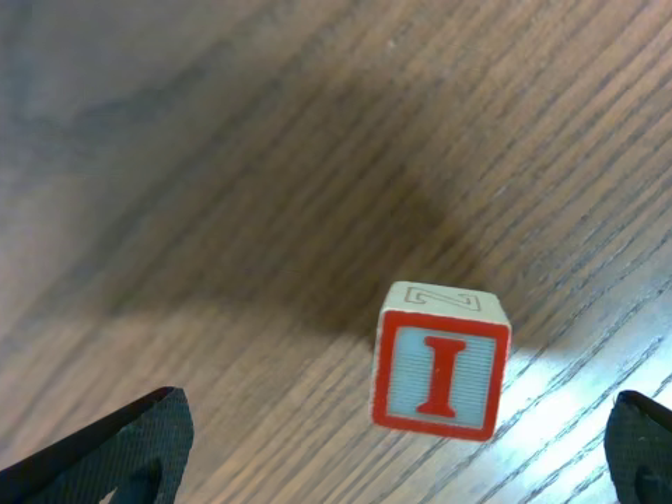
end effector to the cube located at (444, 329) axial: 1.3 cm
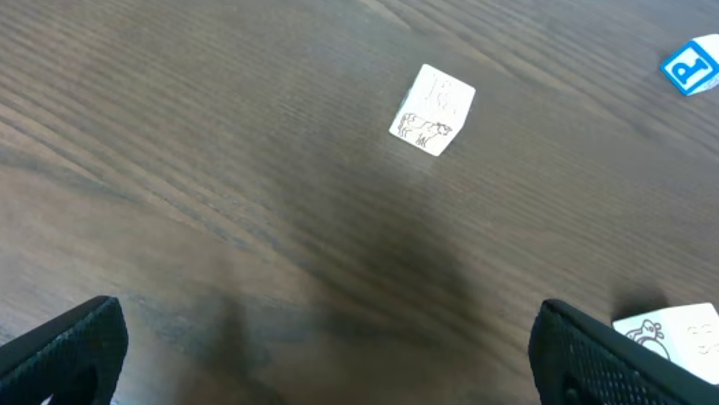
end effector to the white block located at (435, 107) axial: 13.8 cm
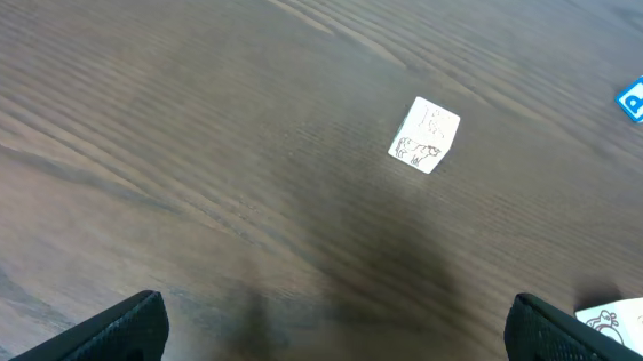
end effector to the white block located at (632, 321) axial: 6.5 cm
